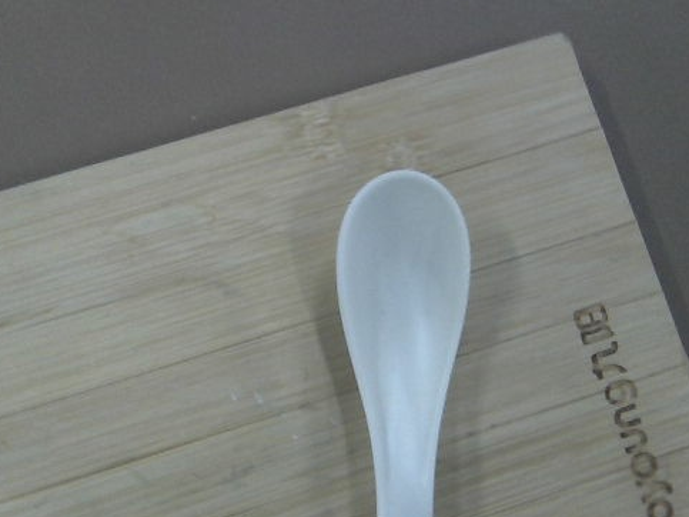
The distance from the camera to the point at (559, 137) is 0.20 m.
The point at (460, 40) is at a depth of 0.22 m.
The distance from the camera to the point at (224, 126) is 0.21 m.
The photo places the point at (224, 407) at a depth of 0.19 m.
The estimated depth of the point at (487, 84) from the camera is 0.20 m.
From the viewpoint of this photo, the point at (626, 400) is 0.19 m away.
